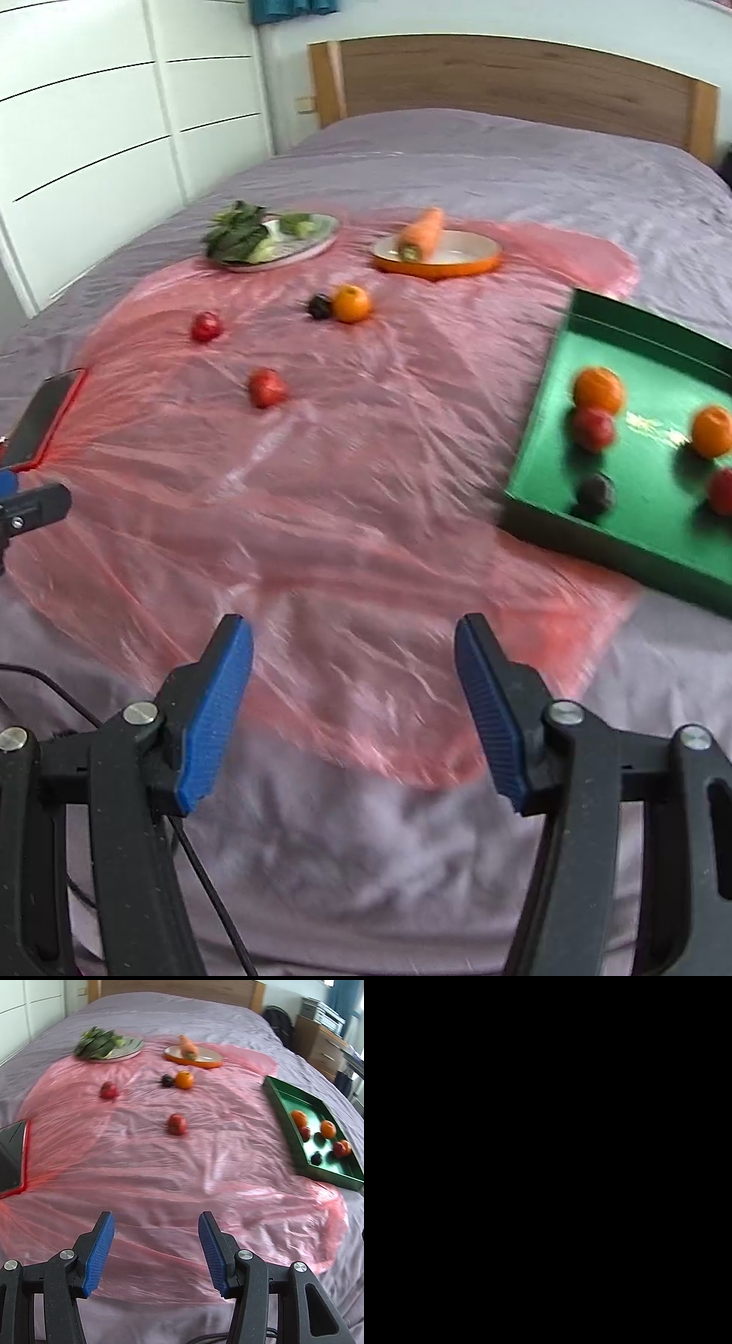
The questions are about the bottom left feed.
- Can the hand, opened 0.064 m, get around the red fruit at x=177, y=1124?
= Yes.
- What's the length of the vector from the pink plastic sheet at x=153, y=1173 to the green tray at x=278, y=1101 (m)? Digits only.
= 0.320
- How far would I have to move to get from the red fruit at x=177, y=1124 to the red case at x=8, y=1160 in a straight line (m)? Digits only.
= 0.272
